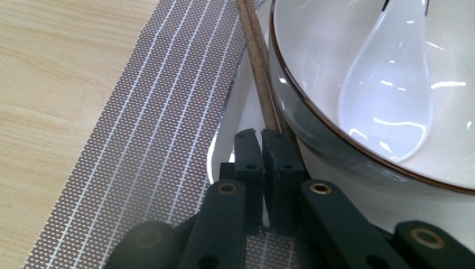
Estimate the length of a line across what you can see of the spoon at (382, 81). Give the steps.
Actual span ~ 3.7 cm
Opposite edges: (344, 81), (429, 81)
Span in pixels = 429 - 344 = 85 px
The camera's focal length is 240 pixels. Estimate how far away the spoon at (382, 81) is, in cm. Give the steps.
Distance from the camera = focal length * actual span / span in pixels = 240 * 3.7 / 85 = 10.4 cm
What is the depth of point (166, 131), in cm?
14.6
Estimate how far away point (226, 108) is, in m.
0.150
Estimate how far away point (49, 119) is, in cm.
15.3
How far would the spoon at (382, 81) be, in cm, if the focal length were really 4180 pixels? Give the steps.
Distance from the camera = focal length * actual span / span in pixels = 4180 * 3.7 / 85 = 182.0 cm
